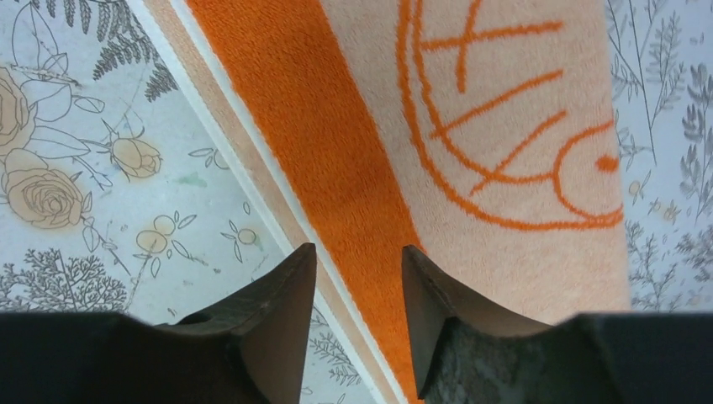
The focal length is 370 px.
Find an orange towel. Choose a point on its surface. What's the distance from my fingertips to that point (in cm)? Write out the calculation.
Where the fingertips would meet: at (357, 249), depth ≈ 14.9 cm
Orange towel: at (429, 104), depth ≈ 16.2 cm
Forward = object depth - fingertip depth = 16.2 - 14.9 = 1.3 cm
Right of the fingertips ≈ 3.2 cm
Down from the fingertips ≈ -6.2 cm
Distance = √(forward² + right² + down²) = √(1.3² + 3.2² + (-6.2)²) = 7.1 cm
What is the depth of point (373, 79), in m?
0.154
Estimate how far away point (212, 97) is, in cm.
15.0
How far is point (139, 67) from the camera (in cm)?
14.1
